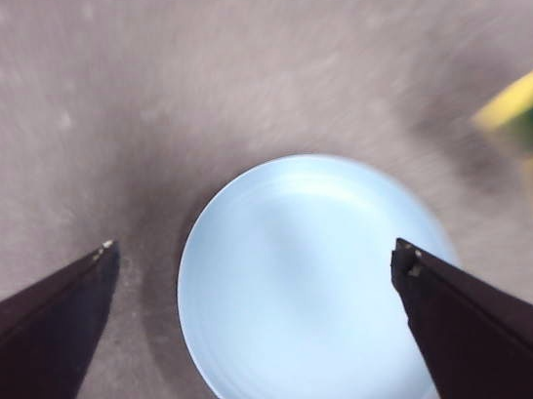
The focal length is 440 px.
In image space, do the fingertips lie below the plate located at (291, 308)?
No.

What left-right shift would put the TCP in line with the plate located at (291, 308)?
Right by 0.025 meters.

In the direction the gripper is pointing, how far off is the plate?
0.148 meters.

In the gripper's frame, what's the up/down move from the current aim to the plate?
Down by 0.137 meters.

